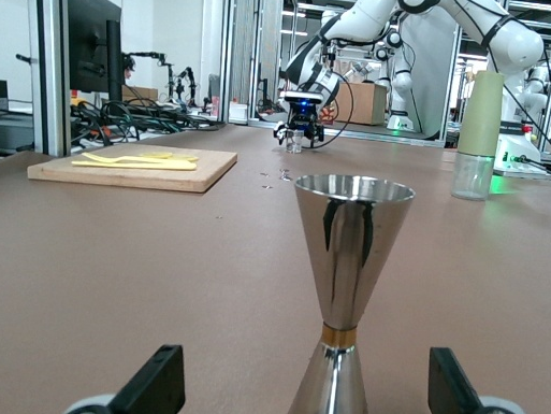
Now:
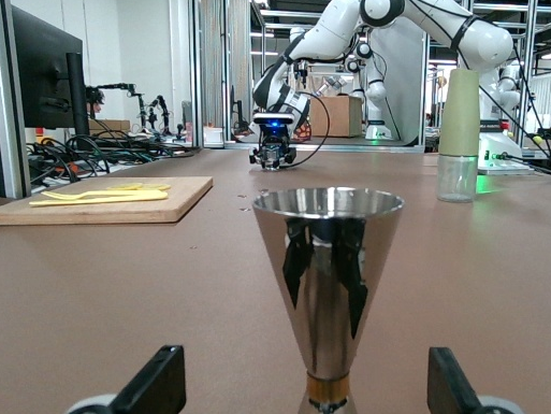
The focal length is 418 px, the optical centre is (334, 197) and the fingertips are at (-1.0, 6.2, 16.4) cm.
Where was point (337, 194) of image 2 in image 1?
[361, 182]
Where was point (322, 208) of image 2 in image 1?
[348, 192]
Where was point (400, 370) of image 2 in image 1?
[400, 341]
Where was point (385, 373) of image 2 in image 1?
[387, 342]
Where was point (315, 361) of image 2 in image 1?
[331, 312]
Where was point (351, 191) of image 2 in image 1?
[373, 181]
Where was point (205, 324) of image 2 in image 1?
[230, 284]
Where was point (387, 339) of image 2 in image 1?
[390, 313]
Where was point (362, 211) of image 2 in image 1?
[380, 198]
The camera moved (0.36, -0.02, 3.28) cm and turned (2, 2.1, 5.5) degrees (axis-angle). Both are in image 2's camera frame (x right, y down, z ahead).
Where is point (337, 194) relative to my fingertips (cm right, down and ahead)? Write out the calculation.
In image 1: (361, 182)
Lens distortion: small
Without the rotation = (361, 182) rotated by (-2, -2.1, -5.5) degrees = (345, 195)
Shift in x = 345 - 337 = 8 px, too small to triangulate
Estimated depth ≈ 15.8 cm
Right of the camera = (x - centre x) * depth / focal length = (337 - 334) * 15.8 / 418 = 0.1 cm
Down from the camera = (y - centre y) * depth / focal length = (194 - 197) * 15.8 / 418 = -0.1 cm
Offset = (right, down, depth) - fingertips = (0.1, -0.1, 15.8) - (-1.0, 6.2, 16.4) = (1.1, -6.3, -0.6) cm
Would closing now pinch that exact spot? no
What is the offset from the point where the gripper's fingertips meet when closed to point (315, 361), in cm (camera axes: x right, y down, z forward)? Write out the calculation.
In image 1: (331, 312)
Lens distortion: small
Without the rotation = (331, 312) rotated by (-2, -2.1, -5.5) degrees = (327, 328)
Shift in y = 328 - 361 = -33 px
Pixels from centre = 328 - 197 = 131 px
Depth = (focal length * move down - pixels from centre * move ahead) / shift = (418 * (-0.02) - 131 * 3.28) / (-33) = (-8.36 - 429.68) / (-33) = -438.04 / (-33) = 13.3 cm
Right of the camera = (x - centre x) * depth / focal length = (315 - 334) * 13.3 / 418 = -0.6 cm
Down from the camera = (y - centre y) * depth / focal length = (361 - 197) * 13.3 / 418 = 5.2 cm
Offset = (right, down, depth) - fingertips = (-0.6, 5.2, 13.3) - (-1.0, 6.2, 16.4) = (0.4, -1.0, -3.1) cm
Would closing now pinch that exact spot? maybe
